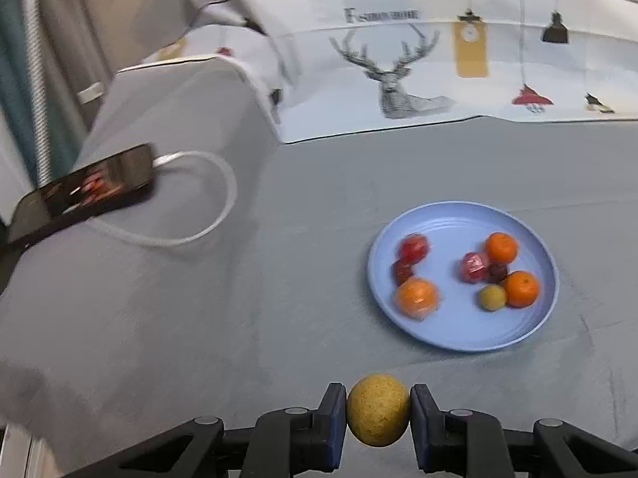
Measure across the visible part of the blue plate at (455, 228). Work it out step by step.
Real size ≈ 20.1 cm
Edges: (372, 246), (553, 306)
Apparent size = √((553 − 372)² + (306 − 246)²) = 191 px
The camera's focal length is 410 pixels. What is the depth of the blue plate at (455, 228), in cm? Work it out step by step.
Depth = focal length × real size ÷ apparent size = 410 × 20.1 ÷ 191 = 43.1 cm
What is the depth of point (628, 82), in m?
0.654
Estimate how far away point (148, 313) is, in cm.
27.7
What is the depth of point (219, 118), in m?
0.426
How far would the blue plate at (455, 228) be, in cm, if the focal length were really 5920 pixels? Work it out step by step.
Depth = focal length × real size ÷ apparent size = 5920 × 20.1 ÷ 191 = 623.0 cm
